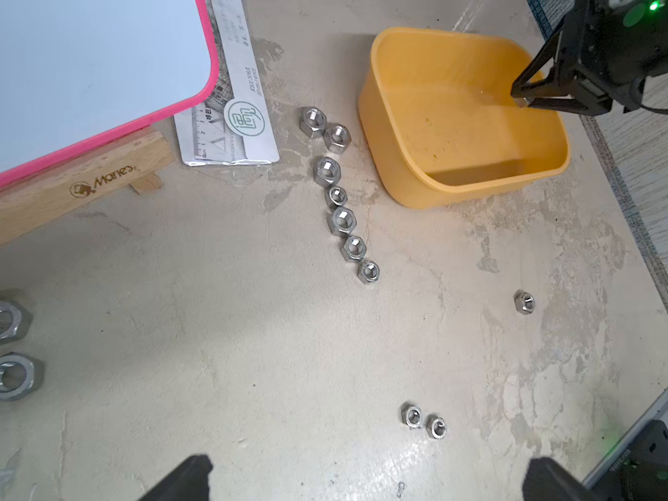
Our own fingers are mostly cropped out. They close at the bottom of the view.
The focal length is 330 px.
Lateral shift needed to align the end effector with the shallow yellow-orange plastic tray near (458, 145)? I need it in centimetres. Roughly is fine. Spell it out. Answer: right by ten centimetres
Lateral shift needed to align the end effector with the whiteboard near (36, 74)? I need it in centimetres. Roughly is fine. Spell it out. Answer: left by seventeen centimetres
Lateral shift needed to align the end effector with the wooden stand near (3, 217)? I need it in centimetres. Roughly is fine. Spell it out. Answer: left by nineteen centimetres
Tell me the along-axis distance from the gripper's tips to the shallow yellow-orange plastic tray. I need it in centimetres. Roughly is fine. Spell it out. Answer: thirty-six centimetres
Still short of the wooden stand after the jaws advance 4.8 centimetres straight ahead? Return a boolean. Answer: true
